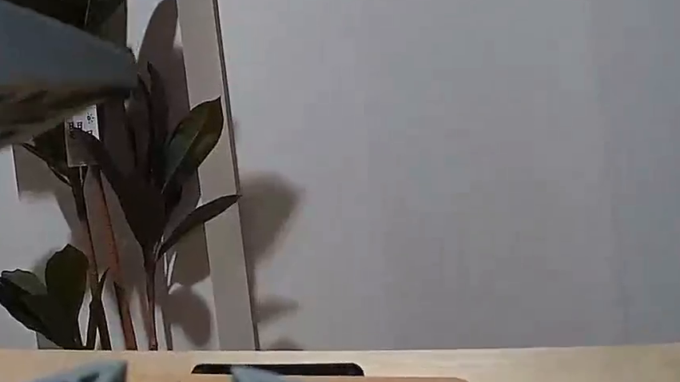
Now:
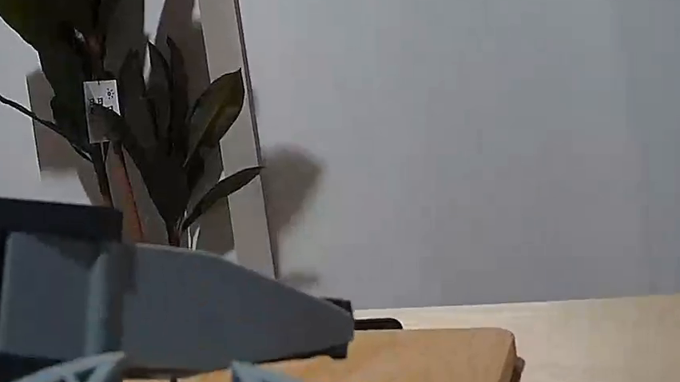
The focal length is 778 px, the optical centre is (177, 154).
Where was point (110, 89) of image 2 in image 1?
[90, 114]
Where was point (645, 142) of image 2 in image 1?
[618, 180]
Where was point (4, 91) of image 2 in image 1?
out of view
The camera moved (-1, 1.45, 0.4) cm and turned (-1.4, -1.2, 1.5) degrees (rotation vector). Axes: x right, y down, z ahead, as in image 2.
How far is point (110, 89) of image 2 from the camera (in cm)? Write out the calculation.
Same point in image 1: (90, 114)
Lens distortion: small
Corrected for the turn = (90, 114) rotated by (1.4, 1.2, -1.5) degrees = (105, 97)
Parallax in y = 97 - 89 = 8 px, too small to triangulate
Estimated depth ≈ 160.4 cm
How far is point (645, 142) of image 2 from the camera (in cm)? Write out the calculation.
Same point in image 1: (618, 180)
Lens distortion: too large to triangulate
Estimated depth ≈ 128.1 cm
